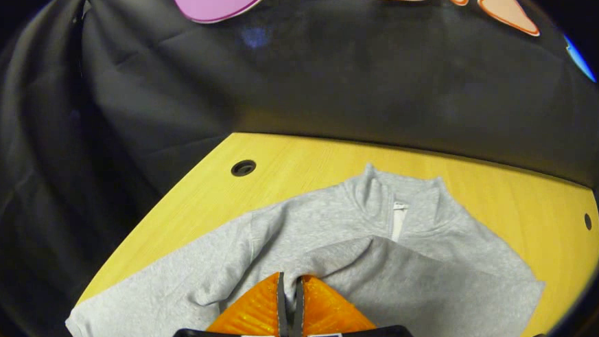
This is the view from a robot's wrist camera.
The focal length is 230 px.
Question: Distance of the point at <314, 51> from the lens? Reply in plain English.
Answer: It's about 344 mm away.

Question: Of the point at <363, 124> and the point at <219, 289>, which one is farther from the camera? Reply in plain English.
Answer: Probably the point at <363, 124>.

Question: whether the point at <229, 177> is farther from the viewer than the point at <451, 314>
True or false?
Answer: true

Question: Measure the point at <314, 51> to the point at <451, 314>, straight line. Reply in plain English.
Answer: Close to 470 mm.

Question: Tell me how far into the scene the point at <413, 165> sits, measured from the camera. Reply in plain English.
Answer: The camera is 389 mm from the point at <413, 165>.

